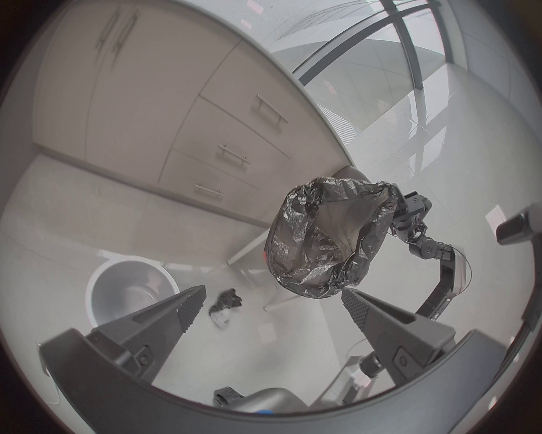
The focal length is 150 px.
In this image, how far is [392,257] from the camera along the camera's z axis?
818 mm

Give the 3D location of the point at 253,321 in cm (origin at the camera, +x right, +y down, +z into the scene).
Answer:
(-9.0, 53.0, 64.8)

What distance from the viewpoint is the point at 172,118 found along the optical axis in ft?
1.218

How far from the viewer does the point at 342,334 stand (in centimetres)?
88.9

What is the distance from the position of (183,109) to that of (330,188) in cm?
50.4

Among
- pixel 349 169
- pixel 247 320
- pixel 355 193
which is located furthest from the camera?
pixel 349 169

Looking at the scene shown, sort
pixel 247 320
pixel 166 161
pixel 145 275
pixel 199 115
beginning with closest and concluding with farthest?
pixel 145 275
pixel 199 115
pixel 166 161
pixel 247 320

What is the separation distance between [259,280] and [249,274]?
72mm

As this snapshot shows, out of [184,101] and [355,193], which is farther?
[184,101]

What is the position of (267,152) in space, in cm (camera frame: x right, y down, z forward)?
(-1.7, -27.5, 58.5)

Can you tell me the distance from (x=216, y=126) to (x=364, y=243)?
56.0cm

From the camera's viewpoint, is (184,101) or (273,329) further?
(273,329)

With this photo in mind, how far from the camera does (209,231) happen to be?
0.788 metres

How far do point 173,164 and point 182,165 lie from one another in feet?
0.130

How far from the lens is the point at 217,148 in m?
0.517

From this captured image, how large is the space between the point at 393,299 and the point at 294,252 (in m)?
1.039

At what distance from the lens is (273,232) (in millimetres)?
280

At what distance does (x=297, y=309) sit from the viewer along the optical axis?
903mm

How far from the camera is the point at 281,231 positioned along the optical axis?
10.79 inches

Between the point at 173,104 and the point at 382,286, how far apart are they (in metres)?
1.463

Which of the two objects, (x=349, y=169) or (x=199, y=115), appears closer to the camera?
(x=199, y=115)

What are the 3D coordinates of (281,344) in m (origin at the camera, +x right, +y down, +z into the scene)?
(0.058, 0.708, 0.656)

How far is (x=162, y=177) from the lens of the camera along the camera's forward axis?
0.537 m
